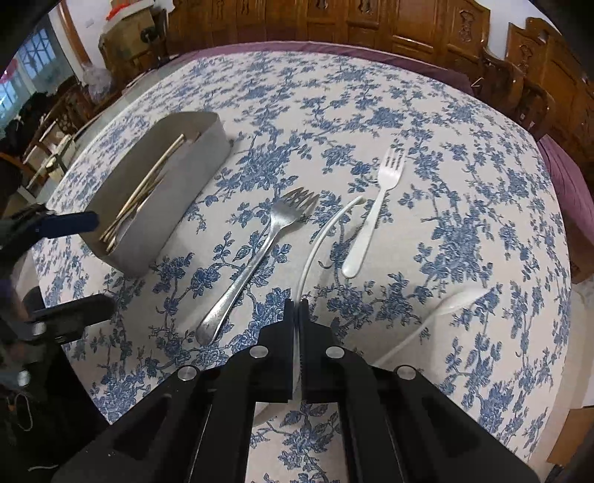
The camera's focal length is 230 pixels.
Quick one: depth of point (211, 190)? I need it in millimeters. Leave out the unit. 243
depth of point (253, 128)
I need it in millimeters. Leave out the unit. 283
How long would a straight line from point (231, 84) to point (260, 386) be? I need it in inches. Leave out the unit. 20.5
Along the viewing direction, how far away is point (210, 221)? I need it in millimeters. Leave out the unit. 224
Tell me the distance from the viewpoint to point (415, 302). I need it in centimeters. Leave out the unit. 17.0
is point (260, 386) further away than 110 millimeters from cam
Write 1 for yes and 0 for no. 0
